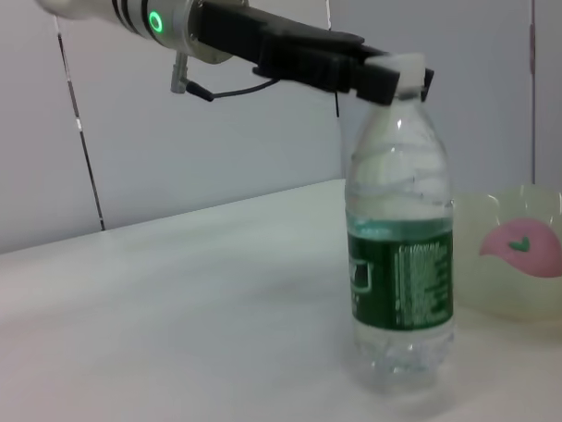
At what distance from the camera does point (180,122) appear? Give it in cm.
82.5 cm.

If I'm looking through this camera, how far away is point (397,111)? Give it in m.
0.305 m.

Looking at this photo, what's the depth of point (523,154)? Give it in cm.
59.1 cm.

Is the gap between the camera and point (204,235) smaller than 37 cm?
Nope.

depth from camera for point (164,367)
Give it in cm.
41.3 cm.

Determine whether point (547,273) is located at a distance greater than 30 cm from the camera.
Yep.

